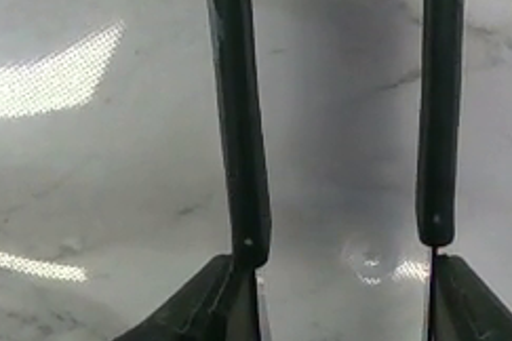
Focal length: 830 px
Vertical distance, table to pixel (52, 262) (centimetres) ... 0
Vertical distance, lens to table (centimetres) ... 16
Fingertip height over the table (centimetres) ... 3
